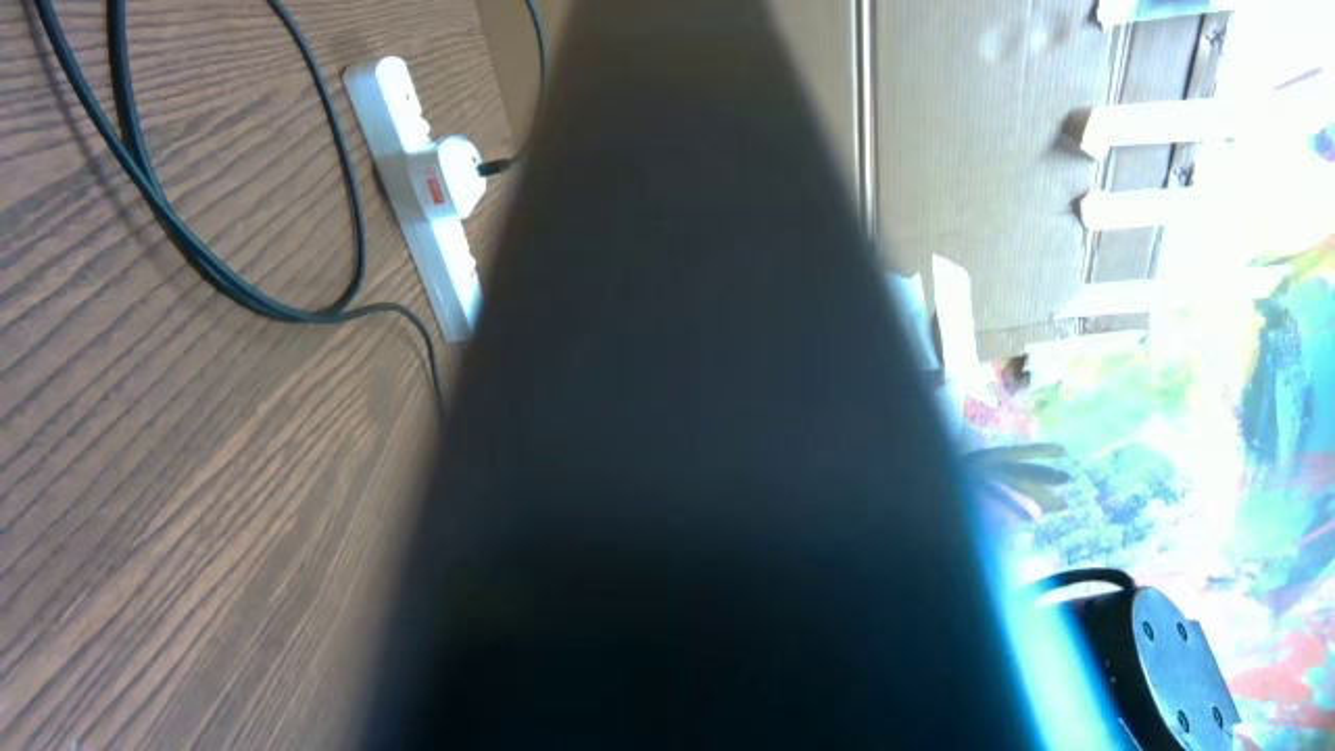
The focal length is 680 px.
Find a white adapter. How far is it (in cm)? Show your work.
Pixel: (432, 184)
Endpoints: (394, 209), (479, 174)
Size in the image = √((479 − 394)² + (209 − 174)²) = 92 px
Real size ≈ 6.3 cm
Depth = focal length × real size / size in the image = 680 × 6.3 / 92 = 46.6 cm
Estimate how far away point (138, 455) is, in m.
0.240
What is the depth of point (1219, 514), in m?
1.229
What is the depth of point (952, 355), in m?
1.049
